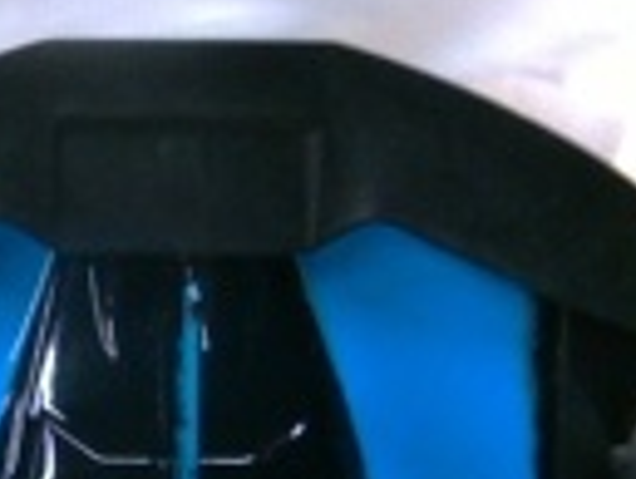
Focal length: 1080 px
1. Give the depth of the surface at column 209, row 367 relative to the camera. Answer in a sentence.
The depth of the surface at column 209, row 367 is 0.073 m.
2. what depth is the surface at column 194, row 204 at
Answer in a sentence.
From the lens, the surface at column 194, row 204 is about 0.068 m away.
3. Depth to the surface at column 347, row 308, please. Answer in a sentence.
The depth at the surface at column 347, row 308 is 0.073 m.
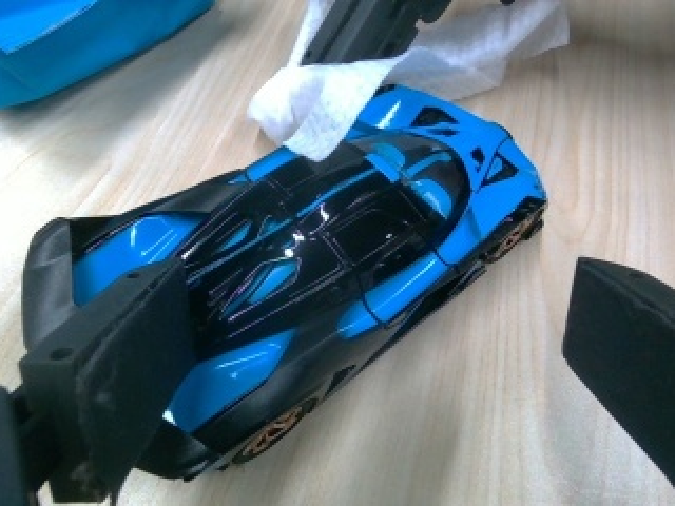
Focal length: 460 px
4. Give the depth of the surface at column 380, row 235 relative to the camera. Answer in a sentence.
The depth of the surface at column 380, row 235 is 0.114 m.
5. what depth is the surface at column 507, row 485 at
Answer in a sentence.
From the lens, the surface at column 507, row 485 is about 0.112 m away.
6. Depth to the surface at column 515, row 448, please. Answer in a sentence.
The depth at the surface at column 515, row 448 is 0.117 m.
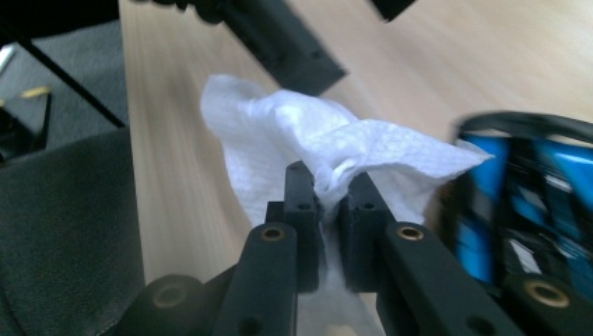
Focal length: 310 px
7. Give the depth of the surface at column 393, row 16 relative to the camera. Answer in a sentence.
The depth of the surface at column 393, row 16 is 0.145 m.
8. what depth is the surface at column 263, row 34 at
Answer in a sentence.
From the lens, the surface at column 263, row 34 is about 0.100 m away.
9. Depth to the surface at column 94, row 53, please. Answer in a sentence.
The depth at the surface at column 94, row 53 is 1.392 m.
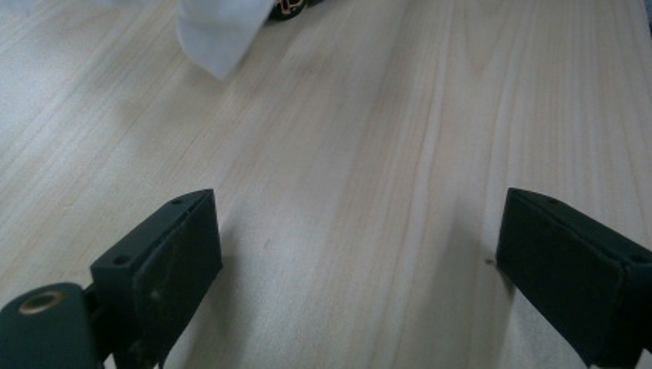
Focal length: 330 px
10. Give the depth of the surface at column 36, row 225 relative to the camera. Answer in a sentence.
The depth of the surface at column 36, row 225 is 0.105 m.
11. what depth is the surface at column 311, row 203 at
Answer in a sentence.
From the lens, the surface at column 311, row 203 is about 0.110 m away.
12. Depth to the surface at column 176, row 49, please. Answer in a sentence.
The depth at the surface at column 176, row 49 is 0.143 m.
